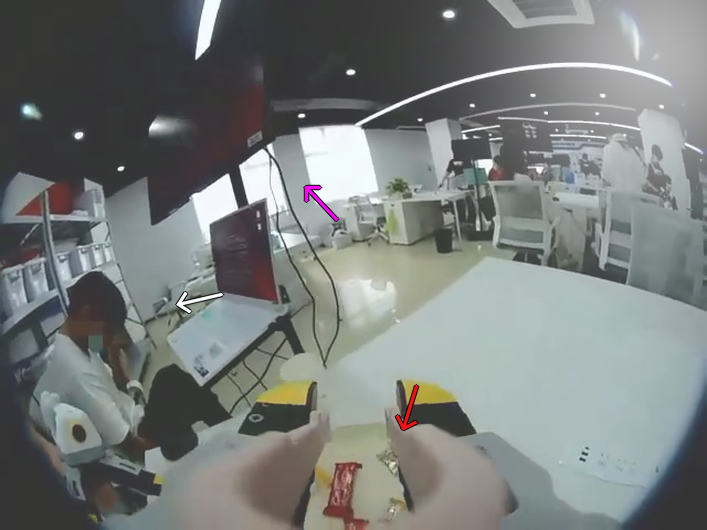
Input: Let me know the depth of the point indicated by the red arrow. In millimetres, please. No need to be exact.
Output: about 69mm
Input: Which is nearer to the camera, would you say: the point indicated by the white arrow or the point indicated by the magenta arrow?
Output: the point indicated by the white arrow
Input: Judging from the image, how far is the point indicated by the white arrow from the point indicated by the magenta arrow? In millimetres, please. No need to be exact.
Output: about 3285mm
